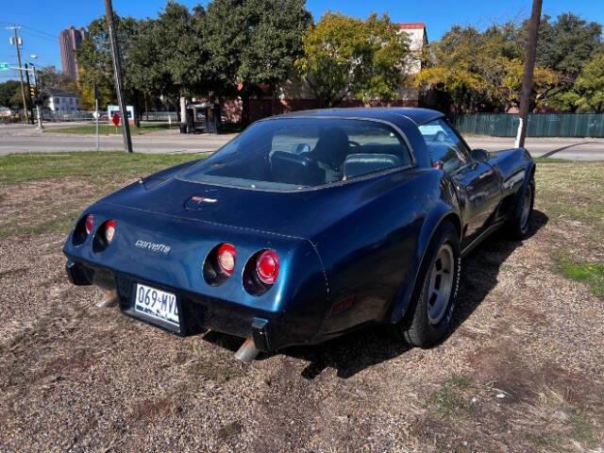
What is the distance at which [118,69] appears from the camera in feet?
48.1

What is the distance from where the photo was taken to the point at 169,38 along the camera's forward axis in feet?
98.3

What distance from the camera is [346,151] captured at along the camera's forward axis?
2990 millimetres

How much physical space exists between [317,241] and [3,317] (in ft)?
8.09

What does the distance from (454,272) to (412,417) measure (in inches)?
44.9

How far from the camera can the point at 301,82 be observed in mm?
34594

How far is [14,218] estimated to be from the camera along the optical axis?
608cm

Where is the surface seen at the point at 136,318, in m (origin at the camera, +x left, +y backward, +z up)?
(0.84, -2.51, -0.47)

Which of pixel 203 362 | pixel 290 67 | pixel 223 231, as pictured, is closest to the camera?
pixel 223 231

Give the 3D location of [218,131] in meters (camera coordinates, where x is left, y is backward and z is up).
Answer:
(5.18, -30.75, 5.89)

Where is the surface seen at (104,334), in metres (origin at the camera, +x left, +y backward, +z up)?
(1.24, -3.10, -0.68)

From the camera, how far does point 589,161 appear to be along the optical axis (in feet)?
42.8

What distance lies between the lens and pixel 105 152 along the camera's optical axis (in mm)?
15266

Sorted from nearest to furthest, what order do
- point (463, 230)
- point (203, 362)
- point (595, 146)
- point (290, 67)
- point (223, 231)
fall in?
point (223, 231), point (203, 362), point (463, 230), point (595, 146), point (290, 67)

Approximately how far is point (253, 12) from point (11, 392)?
29757 mm

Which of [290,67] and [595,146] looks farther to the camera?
[290,67]

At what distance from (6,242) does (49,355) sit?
2.78 m

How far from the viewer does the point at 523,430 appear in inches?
87.5

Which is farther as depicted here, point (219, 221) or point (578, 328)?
point (578, 328)

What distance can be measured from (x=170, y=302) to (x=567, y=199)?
261 inches

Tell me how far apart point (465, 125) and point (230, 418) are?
32093mm

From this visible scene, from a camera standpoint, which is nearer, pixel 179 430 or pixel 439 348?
pixel 179 430

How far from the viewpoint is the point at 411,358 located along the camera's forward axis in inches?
112
